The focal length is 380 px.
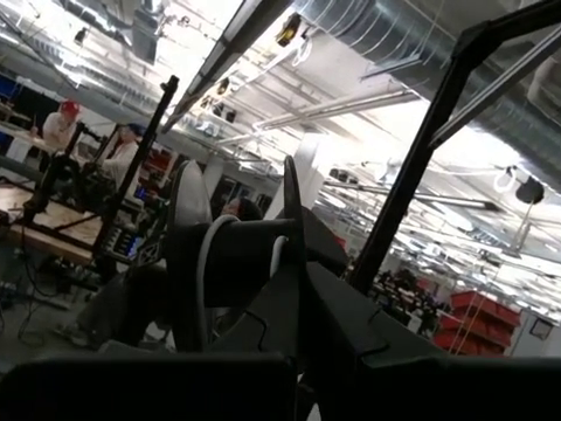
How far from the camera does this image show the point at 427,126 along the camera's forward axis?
2.422 feet

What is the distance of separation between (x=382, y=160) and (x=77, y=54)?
4828mm

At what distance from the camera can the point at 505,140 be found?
10.825ft

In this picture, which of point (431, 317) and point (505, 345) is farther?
point (431, 317)

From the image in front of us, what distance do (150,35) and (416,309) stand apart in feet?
17.500

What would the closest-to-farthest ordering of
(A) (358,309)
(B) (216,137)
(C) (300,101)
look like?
(A) (358,309) < (C) (300,101) < (B) (216,137)

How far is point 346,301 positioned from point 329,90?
5.029 metres

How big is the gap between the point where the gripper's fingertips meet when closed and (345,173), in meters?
5.716

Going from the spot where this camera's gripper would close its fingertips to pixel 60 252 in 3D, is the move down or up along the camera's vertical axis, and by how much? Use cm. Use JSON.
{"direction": "down", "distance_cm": 19.5}

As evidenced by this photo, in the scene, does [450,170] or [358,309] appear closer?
[358,309]

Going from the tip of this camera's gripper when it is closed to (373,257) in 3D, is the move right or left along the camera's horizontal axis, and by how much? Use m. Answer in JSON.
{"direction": "right", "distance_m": 0.172}

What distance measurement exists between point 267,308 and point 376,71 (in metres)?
3.274

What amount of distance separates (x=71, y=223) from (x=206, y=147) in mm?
4062

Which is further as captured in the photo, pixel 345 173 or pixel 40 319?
pixel 345 173

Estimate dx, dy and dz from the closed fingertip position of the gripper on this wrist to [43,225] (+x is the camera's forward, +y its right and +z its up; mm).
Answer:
(1903, -1308, -60)

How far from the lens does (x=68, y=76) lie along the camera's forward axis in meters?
5.655

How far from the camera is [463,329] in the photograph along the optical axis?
501.1 cm

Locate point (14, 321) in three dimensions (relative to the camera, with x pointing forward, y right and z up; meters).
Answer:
(2.460, -1.805, -0.750)

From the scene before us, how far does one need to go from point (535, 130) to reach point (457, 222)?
2432mm

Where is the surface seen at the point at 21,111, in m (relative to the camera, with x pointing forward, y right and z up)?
(4.991, -3.544, 1.353)

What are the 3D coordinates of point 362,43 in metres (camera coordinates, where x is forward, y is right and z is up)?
(2.780, 0.595, 1.210)

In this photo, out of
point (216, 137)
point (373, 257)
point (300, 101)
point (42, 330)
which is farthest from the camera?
point (216, 137)

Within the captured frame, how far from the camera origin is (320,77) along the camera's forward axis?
4.539m

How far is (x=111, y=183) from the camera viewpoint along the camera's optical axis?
3.213 meters

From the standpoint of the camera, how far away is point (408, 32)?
2668 millimetres

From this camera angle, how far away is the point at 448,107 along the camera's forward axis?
741mm

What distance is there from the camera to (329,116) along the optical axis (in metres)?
5.086
